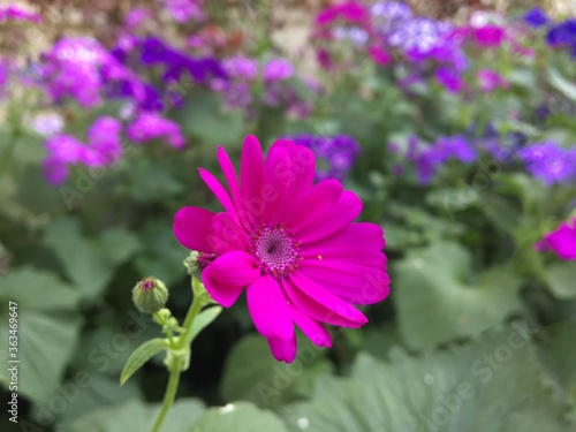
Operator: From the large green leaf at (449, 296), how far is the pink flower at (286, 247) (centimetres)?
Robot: 21.4
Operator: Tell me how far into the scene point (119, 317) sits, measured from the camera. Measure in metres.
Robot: 0.411
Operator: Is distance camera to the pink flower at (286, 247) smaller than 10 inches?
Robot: yep
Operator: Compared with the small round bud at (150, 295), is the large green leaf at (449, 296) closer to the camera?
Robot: nope
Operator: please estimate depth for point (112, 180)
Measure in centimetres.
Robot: 44.0
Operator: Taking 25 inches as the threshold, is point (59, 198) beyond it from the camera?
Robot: nope
